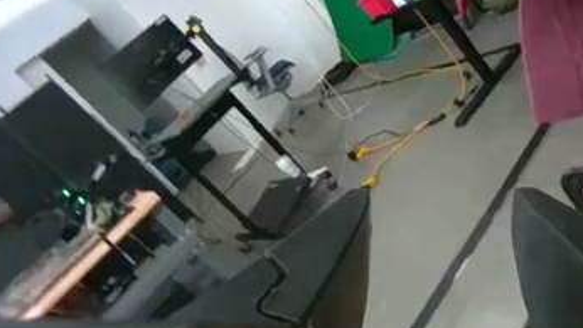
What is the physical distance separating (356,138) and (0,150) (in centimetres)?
235.3

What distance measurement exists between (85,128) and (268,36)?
203.4 cm

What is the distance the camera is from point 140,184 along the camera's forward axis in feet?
10.32

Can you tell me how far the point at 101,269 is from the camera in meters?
2.91

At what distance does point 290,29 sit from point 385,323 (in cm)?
339.9

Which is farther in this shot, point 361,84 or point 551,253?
point 361,84

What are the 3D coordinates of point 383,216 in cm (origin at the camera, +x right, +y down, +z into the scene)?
(52.8, 29.8, 310.6)

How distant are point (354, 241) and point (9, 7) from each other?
16.220ft

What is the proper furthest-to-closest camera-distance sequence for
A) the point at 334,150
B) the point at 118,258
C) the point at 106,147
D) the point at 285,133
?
the point at 285,133 > the point at 334,150 > the point at 106,147 > the point at 118,258

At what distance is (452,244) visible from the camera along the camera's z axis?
2407 millimetres

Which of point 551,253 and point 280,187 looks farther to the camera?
point 280,187

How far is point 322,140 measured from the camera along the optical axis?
4884 millimetres

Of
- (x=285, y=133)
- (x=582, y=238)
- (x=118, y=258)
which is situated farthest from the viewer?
(x=285, y=133)

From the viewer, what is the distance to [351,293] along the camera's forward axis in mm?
83

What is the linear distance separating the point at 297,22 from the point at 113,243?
298.7 centimetres

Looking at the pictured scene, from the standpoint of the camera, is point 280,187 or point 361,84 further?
point 361,84

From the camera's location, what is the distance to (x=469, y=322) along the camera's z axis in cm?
196.0

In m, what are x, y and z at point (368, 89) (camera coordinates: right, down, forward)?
(0.751, -0.720, 5.250)

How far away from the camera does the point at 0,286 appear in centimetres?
313.2

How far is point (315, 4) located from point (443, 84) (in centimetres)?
161.8

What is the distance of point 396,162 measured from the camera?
11.729 feet

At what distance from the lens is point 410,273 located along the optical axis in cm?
247.0

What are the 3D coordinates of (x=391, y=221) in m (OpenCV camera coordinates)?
(0.552, 0.314, 2.972)
